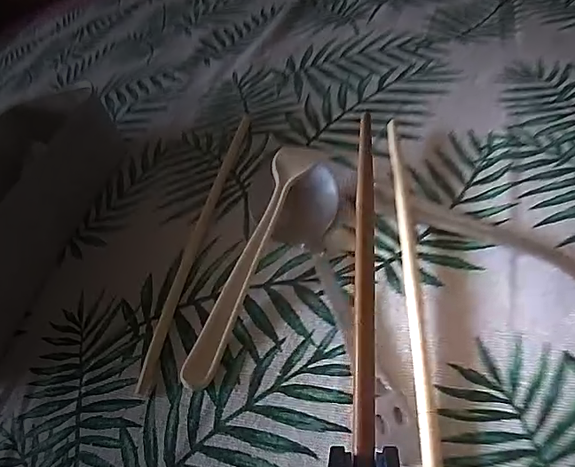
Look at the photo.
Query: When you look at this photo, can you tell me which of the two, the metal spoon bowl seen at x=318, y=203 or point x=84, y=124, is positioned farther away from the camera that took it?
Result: point x=84, y=124
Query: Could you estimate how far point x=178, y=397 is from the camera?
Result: 21.5 cm
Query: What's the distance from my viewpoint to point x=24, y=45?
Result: 77.8 cm
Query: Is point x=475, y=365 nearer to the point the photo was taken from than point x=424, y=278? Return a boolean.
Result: true
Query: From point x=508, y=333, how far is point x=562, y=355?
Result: 2.3 cm
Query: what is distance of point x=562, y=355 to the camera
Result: 17.4 cm
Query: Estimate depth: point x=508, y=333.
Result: 18.7 cm
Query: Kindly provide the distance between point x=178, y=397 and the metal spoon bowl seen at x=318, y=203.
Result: 10.9 cm
